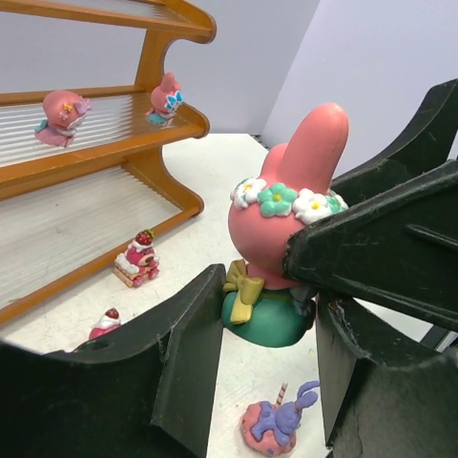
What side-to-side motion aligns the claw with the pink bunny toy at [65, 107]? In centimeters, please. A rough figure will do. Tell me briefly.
It's 22 cm to the left.
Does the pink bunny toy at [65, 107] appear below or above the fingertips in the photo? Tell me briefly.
In the photo, the pink bunny toy at [65, 107] is above the fingertips.
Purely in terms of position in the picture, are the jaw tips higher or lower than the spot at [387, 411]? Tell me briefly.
The jaw tips are higher in the picture.
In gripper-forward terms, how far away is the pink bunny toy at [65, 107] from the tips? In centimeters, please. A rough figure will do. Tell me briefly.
Looks like 25 cm.
